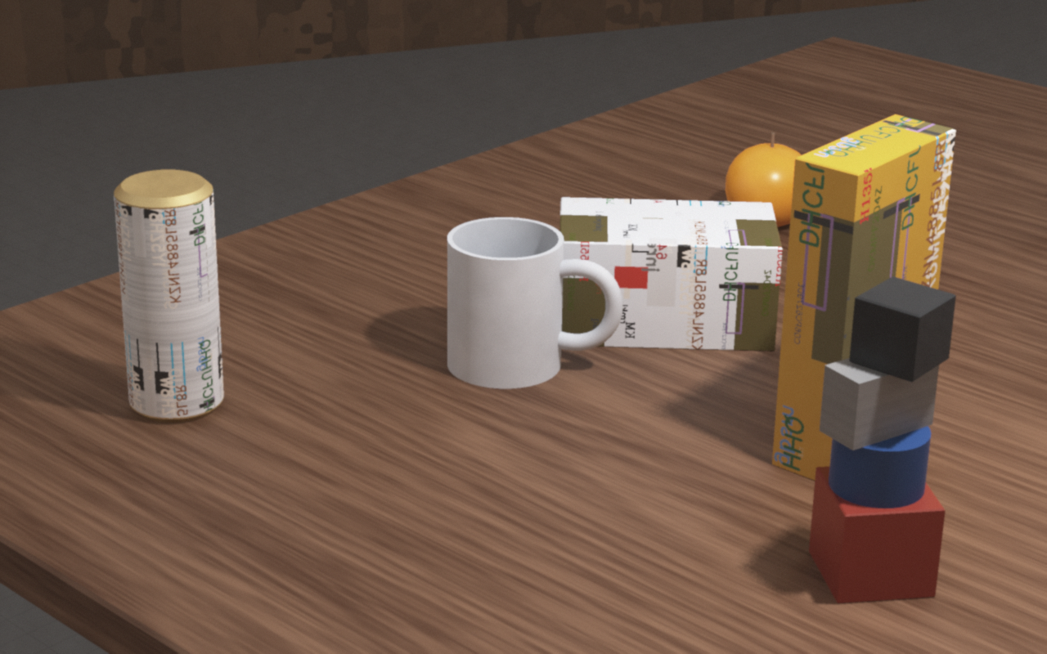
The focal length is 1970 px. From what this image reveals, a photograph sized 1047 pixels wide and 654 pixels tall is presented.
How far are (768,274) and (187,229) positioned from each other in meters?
0.35

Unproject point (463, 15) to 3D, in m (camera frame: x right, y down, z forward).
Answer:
(-0.134, -0.697, 4.410)

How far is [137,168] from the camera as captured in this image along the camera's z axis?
3655 millimetres

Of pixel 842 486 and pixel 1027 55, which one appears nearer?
pixel 842 486

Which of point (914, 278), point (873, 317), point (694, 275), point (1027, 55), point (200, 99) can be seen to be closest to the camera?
point (873, 317)

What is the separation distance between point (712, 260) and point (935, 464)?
0.19 meters

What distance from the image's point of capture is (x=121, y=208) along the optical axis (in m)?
1.06

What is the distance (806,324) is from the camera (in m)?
1.02

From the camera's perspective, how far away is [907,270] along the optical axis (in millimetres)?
1047

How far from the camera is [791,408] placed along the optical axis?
41.29 inches

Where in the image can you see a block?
(873, 404)

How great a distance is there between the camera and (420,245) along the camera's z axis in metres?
1.35

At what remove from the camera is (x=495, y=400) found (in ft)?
3.73

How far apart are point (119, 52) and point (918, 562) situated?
3.44 metres

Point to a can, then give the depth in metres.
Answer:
[169, 294], 1.069 metres

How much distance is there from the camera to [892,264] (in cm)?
103.2

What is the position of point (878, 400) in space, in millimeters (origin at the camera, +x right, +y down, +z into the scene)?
(164, 34, 914)

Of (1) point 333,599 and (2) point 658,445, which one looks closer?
(1) point 333,599

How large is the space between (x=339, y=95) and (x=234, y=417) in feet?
9.93
